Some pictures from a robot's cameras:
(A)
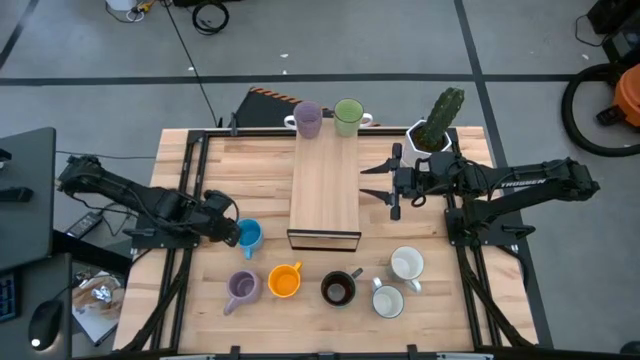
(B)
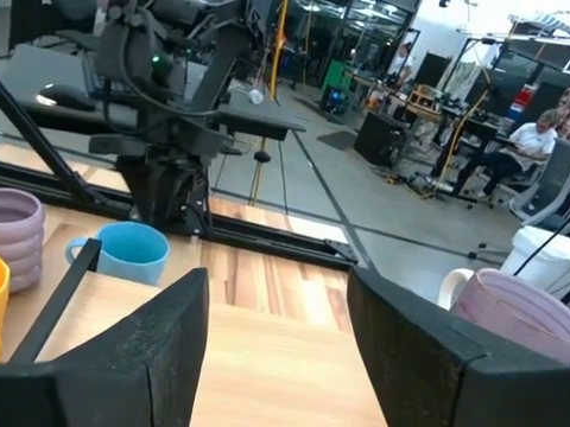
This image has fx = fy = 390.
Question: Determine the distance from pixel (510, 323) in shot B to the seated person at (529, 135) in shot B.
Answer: 427 cm or so.

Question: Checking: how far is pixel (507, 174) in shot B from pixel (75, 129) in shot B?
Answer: Looks like 468 cm.

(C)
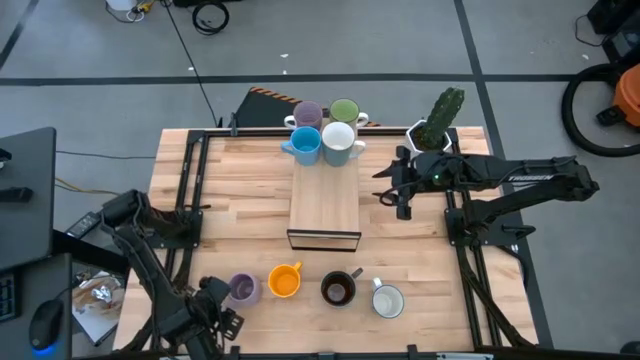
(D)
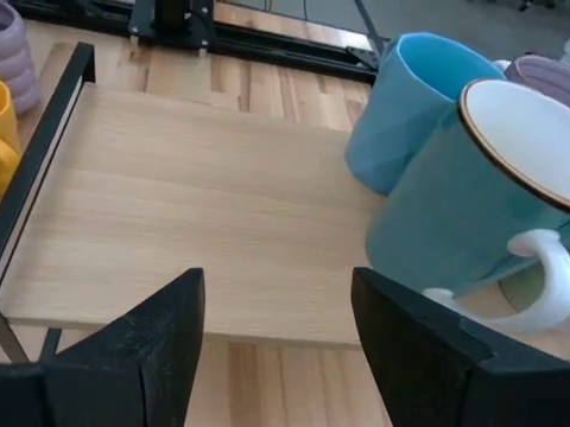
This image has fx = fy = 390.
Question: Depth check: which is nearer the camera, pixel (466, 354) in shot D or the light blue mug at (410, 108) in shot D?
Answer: Pixel (466, 354) in shot D is nearer.

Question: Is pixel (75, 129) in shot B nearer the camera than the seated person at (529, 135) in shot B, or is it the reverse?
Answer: Pixel (75, 129) in shot B is closer.

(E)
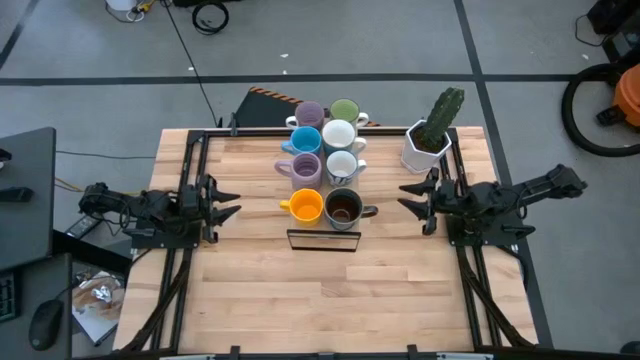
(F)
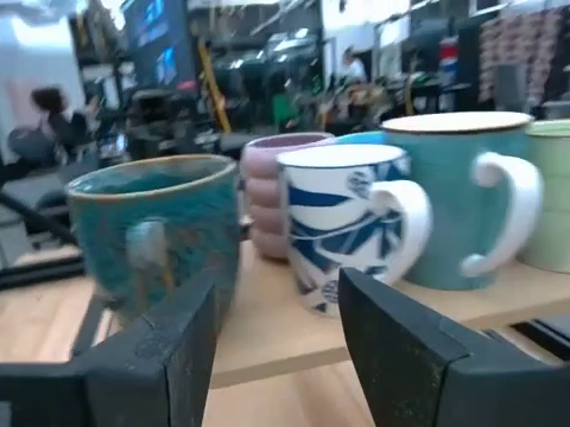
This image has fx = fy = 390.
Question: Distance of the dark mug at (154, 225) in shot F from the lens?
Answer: 19 cm from the camera.

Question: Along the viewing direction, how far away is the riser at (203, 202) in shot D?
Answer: Looks like 26 cm.

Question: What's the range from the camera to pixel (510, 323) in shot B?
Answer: Its depth is about 30 cm.

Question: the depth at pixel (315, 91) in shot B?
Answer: Its depth is about 580 cm.

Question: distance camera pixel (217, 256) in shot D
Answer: Roughly 24 cm.

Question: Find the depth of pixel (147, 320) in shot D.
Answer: Approximately 7 cm.

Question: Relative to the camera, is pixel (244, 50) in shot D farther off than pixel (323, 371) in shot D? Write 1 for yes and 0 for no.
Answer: 1

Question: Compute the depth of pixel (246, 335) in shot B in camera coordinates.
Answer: I'd estimate 32 cm.

